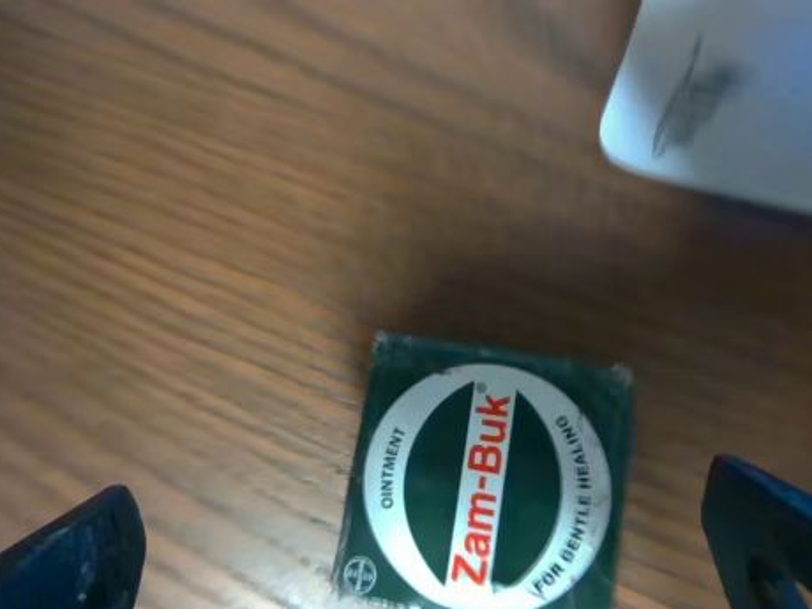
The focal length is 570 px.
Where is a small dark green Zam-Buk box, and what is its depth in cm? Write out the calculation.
Location: (479, 530)
Endpoints: (353, 465), (620, 507)
Apparent size = √((620 − 353)² + (507 − 465)²) = 270 px
Actual size ≈ 6.1 cm
Distance = focal length × actual size / apparent size = 570 × 6.1 / 270 = 12.9 cm
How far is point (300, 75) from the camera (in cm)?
18.1
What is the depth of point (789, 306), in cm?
15.2
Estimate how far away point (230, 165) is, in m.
0.179
